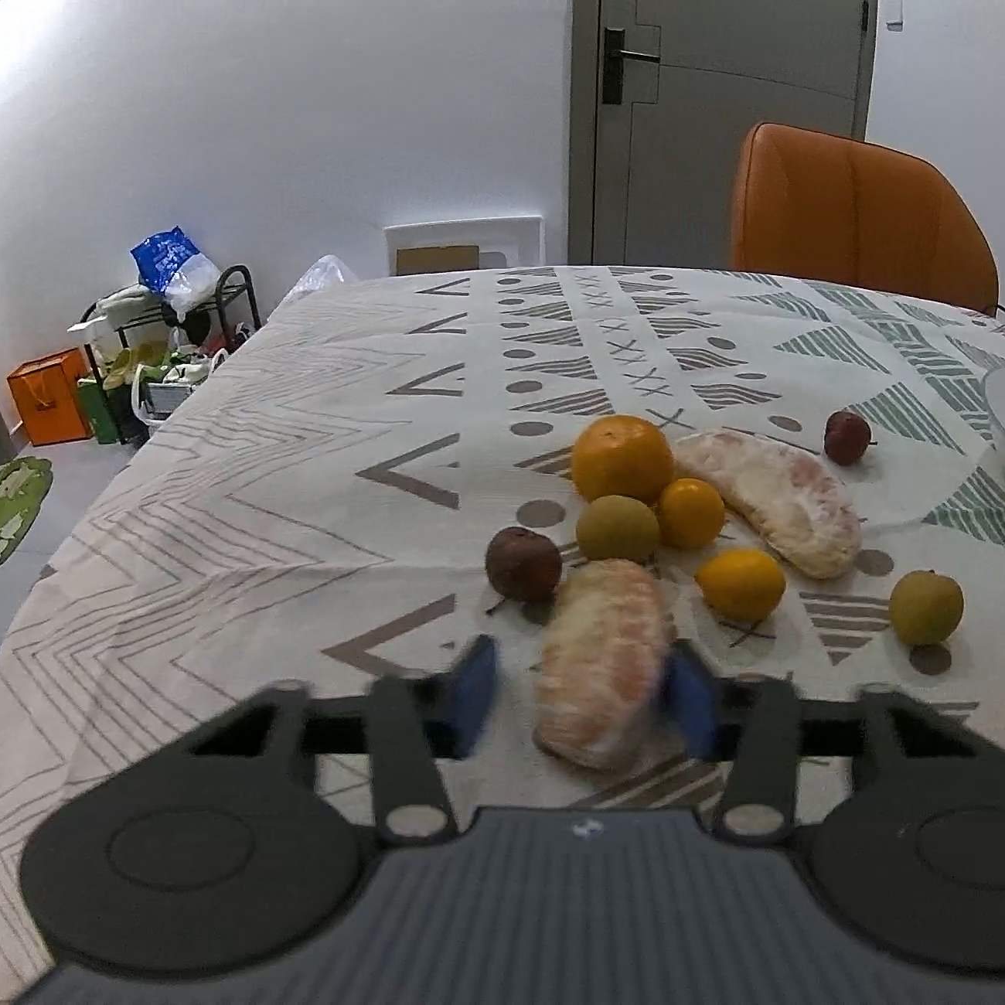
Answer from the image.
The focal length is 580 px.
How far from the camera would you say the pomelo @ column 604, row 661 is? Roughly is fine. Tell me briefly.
The camera is separated from the pomelo @ column 604, row 661 by 0.13 m.

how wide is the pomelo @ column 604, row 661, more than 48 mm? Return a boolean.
false

